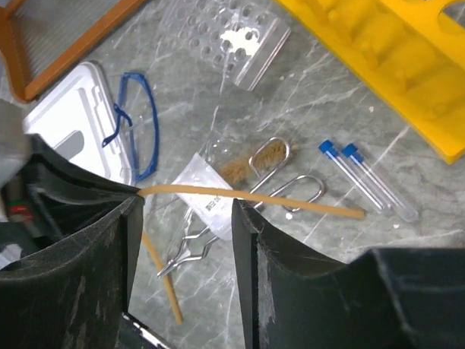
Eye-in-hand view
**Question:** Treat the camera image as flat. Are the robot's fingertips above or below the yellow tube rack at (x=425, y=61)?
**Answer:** below

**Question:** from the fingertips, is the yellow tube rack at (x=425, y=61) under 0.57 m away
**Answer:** yes

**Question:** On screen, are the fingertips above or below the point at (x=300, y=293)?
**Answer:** above

